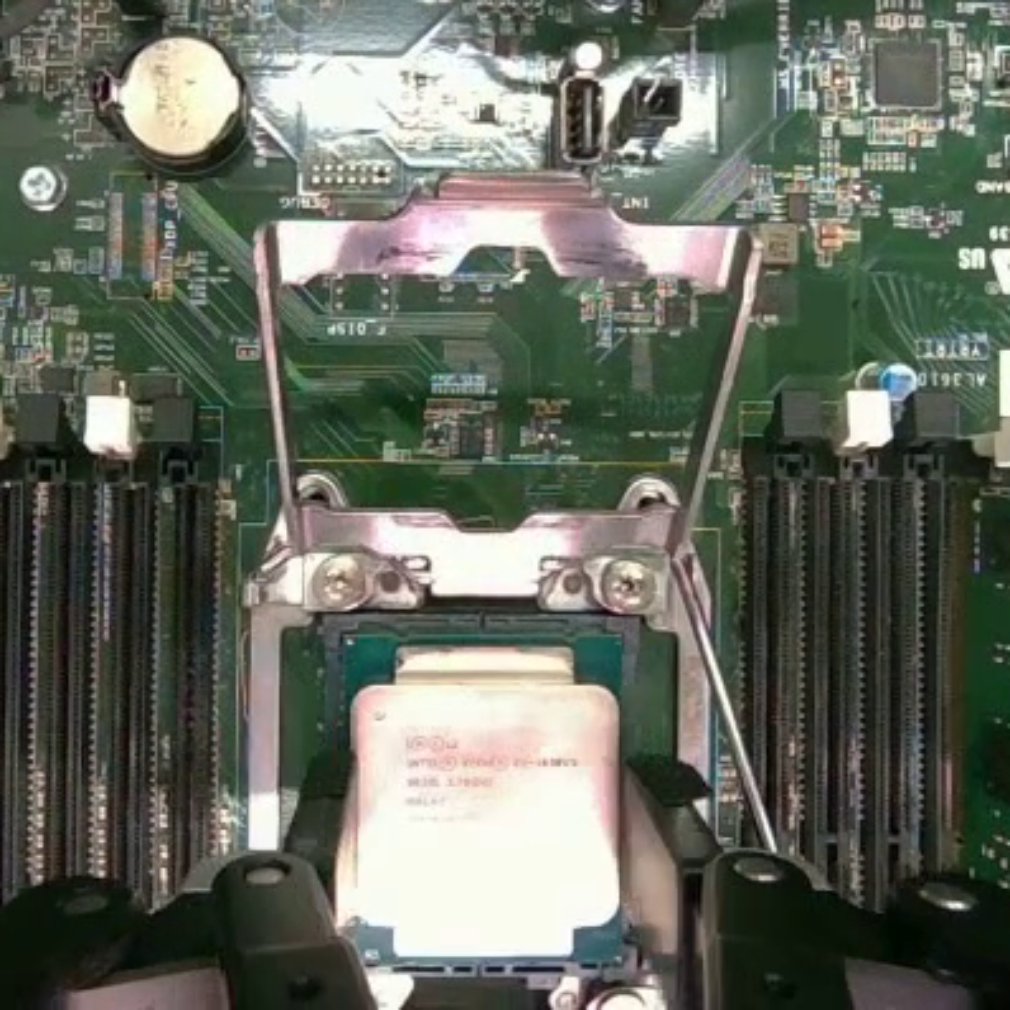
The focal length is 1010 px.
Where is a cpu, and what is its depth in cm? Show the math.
Pixel: (485, 818)
Opposite edges: (478, 683), (478, 957)
Size in pixels = 957 - 683 = 274 px
True size ~ 4.4 cm
Distance from the camera = focal length * true size / size in pixels = 1010 * 4.4 / 274 = 16.2 cm
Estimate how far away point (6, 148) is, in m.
0.169
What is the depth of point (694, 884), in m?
0.113
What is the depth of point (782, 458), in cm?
16.0
